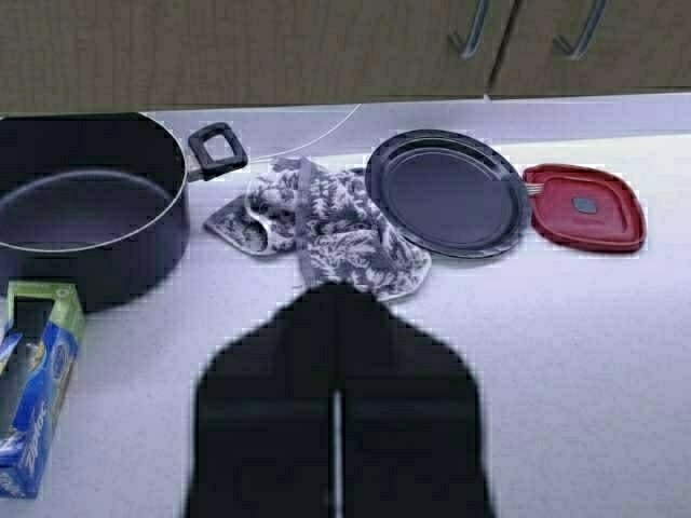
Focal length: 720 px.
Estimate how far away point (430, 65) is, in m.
0.484
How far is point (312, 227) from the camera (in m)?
0.816
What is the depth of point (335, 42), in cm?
45.3
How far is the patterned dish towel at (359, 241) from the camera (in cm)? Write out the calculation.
Real size ~ 22.2 cm
Endpoints: (252, 182), (423, 277)
Size in pixels = sqrt((423 - 252)**2 + (277 - 182)**2) = 196 px
Distance from the camera = focal length * real size / size in pixels = 720 * 22.2 / 196 = 81.6 cm
